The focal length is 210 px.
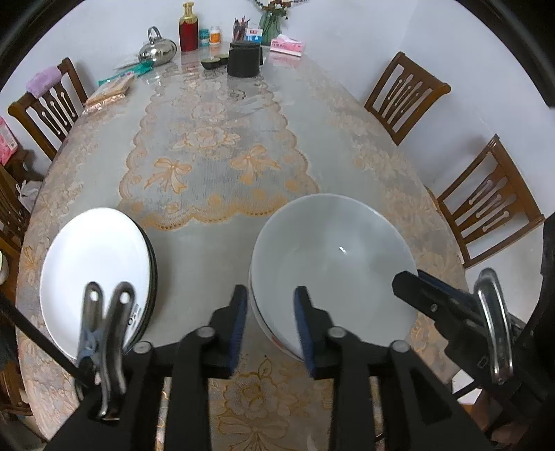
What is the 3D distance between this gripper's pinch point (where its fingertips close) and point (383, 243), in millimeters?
97

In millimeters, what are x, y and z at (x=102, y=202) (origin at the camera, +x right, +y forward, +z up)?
(-253, 248, 52)

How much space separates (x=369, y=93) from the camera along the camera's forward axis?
41.35 inches

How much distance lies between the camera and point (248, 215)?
0.267 metres

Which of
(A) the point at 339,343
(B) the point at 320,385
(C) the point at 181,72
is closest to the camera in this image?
(A) the point at 339,343

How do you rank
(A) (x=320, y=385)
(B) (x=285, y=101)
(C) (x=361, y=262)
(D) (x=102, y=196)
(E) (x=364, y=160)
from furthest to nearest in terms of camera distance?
1. (B) (x=285, y=101)
2. (E) (x=364, y=160)
3. (D) (x=102, y=196)
4. (A) (x=320, y=385)
5. (C) (x=361, y=262)

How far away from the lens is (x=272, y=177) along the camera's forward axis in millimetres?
301

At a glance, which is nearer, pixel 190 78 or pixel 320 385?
pixel 320 385

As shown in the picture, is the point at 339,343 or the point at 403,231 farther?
the point at 403,231

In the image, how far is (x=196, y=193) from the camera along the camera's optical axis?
273mm

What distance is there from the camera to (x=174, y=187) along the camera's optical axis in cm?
27.3

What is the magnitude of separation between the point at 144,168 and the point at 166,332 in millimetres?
247

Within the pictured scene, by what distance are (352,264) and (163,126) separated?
0.399 m

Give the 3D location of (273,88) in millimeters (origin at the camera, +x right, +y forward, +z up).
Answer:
(10, 445, 379)

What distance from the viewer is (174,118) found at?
34.7 centimetres

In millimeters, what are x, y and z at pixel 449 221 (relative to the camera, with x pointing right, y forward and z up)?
(808, 694, 72)

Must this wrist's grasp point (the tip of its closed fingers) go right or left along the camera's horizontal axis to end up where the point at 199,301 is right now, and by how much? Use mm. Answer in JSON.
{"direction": "left", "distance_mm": 74}

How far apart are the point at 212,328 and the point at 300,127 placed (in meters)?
0.395

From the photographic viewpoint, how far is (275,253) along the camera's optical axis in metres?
0.139

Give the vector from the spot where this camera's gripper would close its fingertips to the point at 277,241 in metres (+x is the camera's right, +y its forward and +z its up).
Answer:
(0.006, 0.009, 0.032)

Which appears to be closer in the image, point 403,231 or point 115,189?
point 115,189

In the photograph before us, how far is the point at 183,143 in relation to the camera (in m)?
0.315

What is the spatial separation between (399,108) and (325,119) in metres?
0.838

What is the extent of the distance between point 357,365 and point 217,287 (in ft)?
0.617

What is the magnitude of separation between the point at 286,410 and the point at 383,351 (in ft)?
0.584

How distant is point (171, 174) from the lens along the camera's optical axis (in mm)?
283

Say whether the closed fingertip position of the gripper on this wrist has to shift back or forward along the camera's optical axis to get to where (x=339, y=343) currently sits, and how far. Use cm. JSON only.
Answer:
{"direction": "back", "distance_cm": 6.4}
